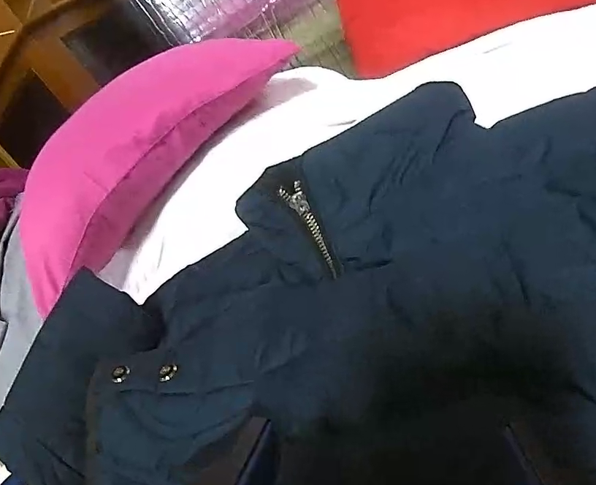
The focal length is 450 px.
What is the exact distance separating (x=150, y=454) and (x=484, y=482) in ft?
0.65

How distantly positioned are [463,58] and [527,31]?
0.259 feet

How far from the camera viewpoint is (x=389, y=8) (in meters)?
0.56

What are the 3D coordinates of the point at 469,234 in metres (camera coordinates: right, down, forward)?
(0.080, -0.005, 0.201)

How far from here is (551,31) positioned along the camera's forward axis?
0.37 meters

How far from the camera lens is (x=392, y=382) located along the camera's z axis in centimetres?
17.7

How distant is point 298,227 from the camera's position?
284 mm

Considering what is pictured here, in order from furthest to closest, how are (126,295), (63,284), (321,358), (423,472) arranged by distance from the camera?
1. (63,284)
2. (126,295)
3. (321,358)
4. (423,472)

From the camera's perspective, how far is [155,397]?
0.838ft

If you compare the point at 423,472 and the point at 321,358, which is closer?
the point at 423,472

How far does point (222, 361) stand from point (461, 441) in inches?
6.49

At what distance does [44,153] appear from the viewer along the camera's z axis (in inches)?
21.12

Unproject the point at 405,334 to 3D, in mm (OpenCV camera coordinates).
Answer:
(46, 40, 188)

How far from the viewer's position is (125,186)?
0.45 metres

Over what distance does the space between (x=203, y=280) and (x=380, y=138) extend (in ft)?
0.59

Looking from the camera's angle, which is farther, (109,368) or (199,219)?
(199,219)

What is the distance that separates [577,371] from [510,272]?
5.5 cm

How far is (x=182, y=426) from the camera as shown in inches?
9.52

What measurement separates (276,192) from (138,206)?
0.853 ft

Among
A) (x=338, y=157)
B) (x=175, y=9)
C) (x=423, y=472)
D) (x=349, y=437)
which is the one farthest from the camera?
(x=175, y=9)

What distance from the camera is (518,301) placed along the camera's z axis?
15.6cm

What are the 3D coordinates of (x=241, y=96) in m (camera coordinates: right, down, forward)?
(-0.065, -0.156, 0.464)

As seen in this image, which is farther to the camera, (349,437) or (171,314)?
(171,314)
